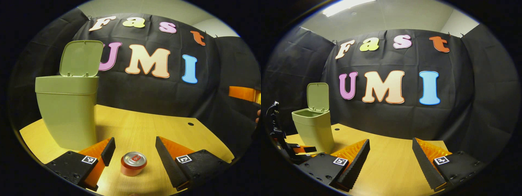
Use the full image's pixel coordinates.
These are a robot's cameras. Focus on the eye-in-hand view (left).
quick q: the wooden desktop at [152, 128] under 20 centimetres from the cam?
No.
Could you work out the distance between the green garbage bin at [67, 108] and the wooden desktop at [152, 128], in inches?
17.5 inches.
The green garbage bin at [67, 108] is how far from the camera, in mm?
178 millimetres.
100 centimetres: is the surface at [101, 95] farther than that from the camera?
No.
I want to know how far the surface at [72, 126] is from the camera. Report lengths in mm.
196 millimetres.
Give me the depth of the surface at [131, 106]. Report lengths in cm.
73.1 centimetres.
